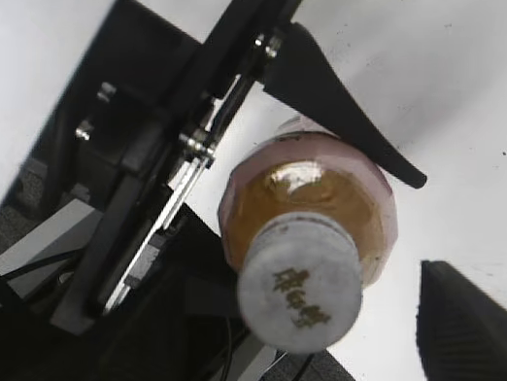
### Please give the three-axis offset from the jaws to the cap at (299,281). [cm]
Left 0 cm; up 1 cm; back 1 cm

